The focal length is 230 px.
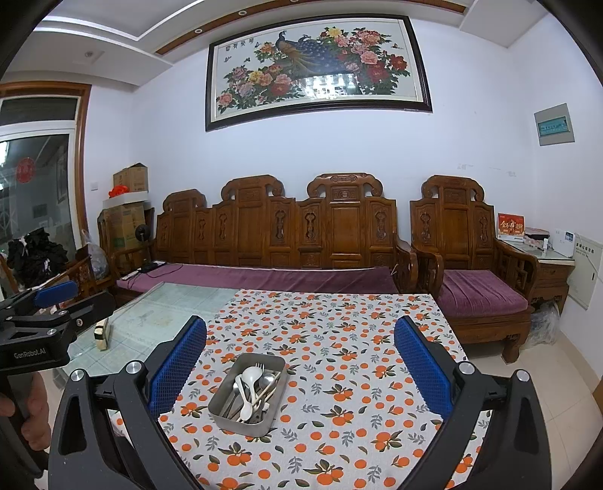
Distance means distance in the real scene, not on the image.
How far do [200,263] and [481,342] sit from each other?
2060 millimetres

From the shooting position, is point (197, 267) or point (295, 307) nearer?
point (295, 307)

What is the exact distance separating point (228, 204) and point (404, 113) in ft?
4.971

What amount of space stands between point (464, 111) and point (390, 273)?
1.386 meters

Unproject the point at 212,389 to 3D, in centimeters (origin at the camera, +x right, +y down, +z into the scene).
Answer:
(-21.2, 32.9, 46.6)

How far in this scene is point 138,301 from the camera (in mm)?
918

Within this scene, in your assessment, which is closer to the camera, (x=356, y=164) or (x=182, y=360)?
(x=182, y=360)

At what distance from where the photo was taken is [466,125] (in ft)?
3.912

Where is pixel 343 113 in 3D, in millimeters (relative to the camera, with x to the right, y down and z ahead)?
(314, -1013, 1426)

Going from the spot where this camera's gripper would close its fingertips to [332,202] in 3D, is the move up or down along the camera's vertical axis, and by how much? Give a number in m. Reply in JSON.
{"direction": "up", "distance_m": 0.395}

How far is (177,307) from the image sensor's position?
2.897ft

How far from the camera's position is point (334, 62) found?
1293mm

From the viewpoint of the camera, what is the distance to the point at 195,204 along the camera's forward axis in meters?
1.846

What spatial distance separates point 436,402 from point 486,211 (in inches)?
71.38

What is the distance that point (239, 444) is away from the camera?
1.060 feet

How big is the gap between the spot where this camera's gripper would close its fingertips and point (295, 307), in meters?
0.755

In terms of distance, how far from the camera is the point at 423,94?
121.4 centimetres

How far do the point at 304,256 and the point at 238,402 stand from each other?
1.241 meters

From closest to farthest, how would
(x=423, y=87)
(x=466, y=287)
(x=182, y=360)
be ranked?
(x=182, y=360)
(x=466, y=287)
(x=423, y=87)

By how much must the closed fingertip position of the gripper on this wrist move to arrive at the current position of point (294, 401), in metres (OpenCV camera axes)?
(-0.013, 0.288, 0.310)

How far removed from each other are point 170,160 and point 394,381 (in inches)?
92.60

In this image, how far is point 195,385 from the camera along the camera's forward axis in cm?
47.3

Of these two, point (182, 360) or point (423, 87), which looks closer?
point (182, 360)

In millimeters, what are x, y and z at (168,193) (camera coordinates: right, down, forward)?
(-1274, -591, 1940)

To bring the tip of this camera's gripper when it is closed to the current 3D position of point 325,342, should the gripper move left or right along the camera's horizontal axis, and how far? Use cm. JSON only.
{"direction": "right", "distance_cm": 7.5}

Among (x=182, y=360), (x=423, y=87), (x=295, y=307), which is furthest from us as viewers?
(x=423, y=87)

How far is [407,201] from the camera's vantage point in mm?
1471
